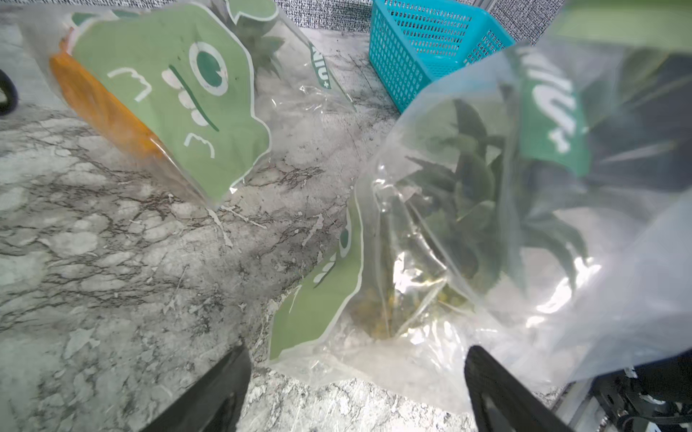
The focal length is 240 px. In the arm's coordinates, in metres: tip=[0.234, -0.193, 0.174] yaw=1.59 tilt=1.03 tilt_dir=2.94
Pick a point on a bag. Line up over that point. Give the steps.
Bag: pixel (183, 78)
Going straight down, the gripper lands at: (296, 363)
Offset right in the picture ≈ -0.138 m
Offset up in the picture ≈ 0.211 m
Picture right, in the arm's axes = (cos(yaw), sin(yaw)) = (cos(1.59), sin(1.59)) = (-0.019, 1.000)
Picture up, in the arm's axes = (-sin(yaw), cos(yaw)) = (-1.000, -0.019)
Move = offset right · picture right + offset up · picture up = -0.138 · (-0.019, 1.000) + 0.211 · (-1.000, -0.019) = (-0.208, -0.142) m
Target = tip + move = (0.234, -0.193) + (-0.208, -0.142) = (0.026, -0.335) m
Distance to move = √((-0.208)² + (-0.142)²) = 0.252 m
Lined up before the move (within 0.02 m)? 0.252 ≥ 0.02, so no
